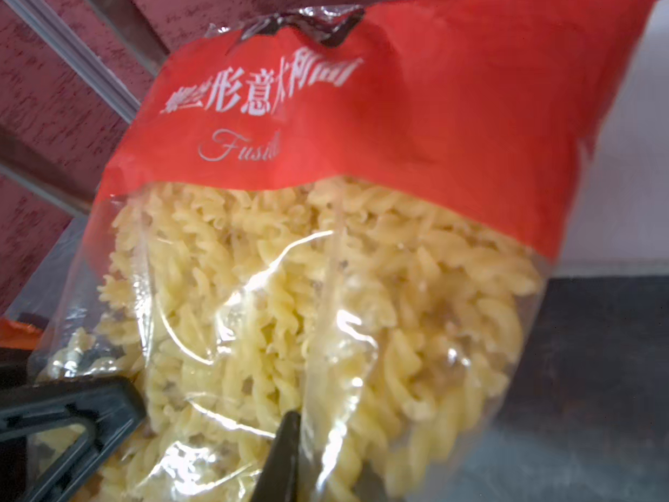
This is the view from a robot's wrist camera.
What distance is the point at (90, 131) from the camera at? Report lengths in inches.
Around 27.6 inches.
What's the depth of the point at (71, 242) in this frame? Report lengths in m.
I'd estimate 0.597 meters.
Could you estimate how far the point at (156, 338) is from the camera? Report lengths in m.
0.110 meters or so.
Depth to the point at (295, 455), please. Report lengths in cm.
Estimated at 8.2 centimeters.
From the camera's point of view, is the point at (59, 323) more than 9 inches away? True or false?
false
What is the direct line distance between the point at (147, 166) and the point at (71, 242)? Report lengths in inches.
Around 23.7 inches, point to point.
